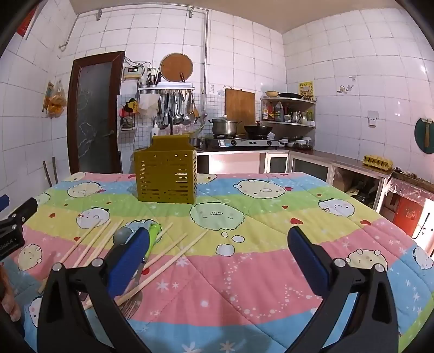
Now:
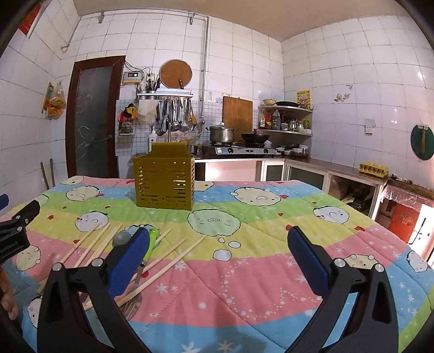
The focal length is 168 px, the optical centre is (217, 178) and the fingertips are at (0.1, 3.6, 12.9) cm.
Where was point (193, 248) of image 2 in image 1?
[195, 243]
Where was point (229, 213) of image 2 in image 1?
[232, 206]
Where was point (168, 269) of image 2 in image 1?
[169, 265]
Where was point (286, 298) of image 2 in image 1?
[291, 296]
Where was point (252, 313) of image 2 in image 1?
[256, 311]
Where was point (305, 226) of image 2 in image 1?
[310, 219]
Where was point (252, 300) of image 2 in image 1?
[256, 297]
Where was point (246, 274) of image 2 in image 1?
[250, 270]
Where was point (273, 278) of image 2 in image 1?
[278, 274]
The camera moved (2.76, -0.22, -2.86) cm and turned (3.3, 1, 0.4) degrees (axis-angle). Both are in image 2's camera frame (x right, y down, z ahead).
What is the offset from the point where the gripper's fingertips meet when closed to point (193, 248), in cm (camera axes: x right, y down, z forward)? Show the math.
In image 1: (195, 243)
Lens distortion: too large to triangulate
Depth by eye ≈ 26.0 cm
Right of the camera ≈ -4.1 cm
Down from the camera ≈ 11.7 cm
From the fingertips = (right, down, depth) − fingertips = (-4.1, 11.7, 26.0) − (0.1, 3.6, 12.9) = (-4.2, 8.1, 13.1) cm
Would closing now pinch that exact spot? no
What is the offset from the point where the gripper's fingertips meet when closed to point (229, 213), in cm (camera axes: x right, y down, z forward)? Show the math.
In image 1: (232, 206)
Lens distortion: small
Corrected for the turn = (232, 206) rotated by (-3.3, -1, -0.4) degrees = (229, 216)
Disparity in y = 216 − 213 = 3 px, too small to triangulate
Depth by eye ≈ 39.2 cm
Right of the camera = (x − centre x) × depth / focal length = (229 − 217) × 39.2 / 168 = 2.8 cm
Down from the camera = (y − centre y) × depth / focal length = (213 − 178) × 39.2 / 168 = 8.2 cm
From the fingertips = (right, down, depth) − fingertips = (2.8, 8.2, 39.2) − (0.1, 3.6, 12.9) = (2.7, 4.6, 26.3) cm
Would closing now pinch that exact spot? no
